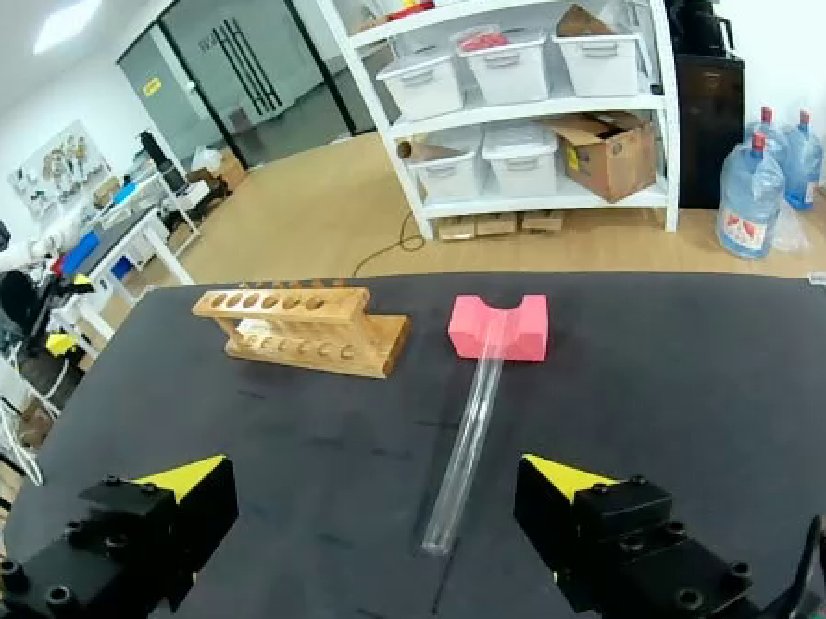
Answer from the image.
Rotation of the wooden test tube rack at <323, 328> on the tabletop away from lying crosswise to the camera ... 16 degrees
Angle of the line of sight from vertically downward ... 48 degrees
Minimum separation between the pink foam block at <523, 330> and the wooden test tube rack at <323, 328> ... 6 cm
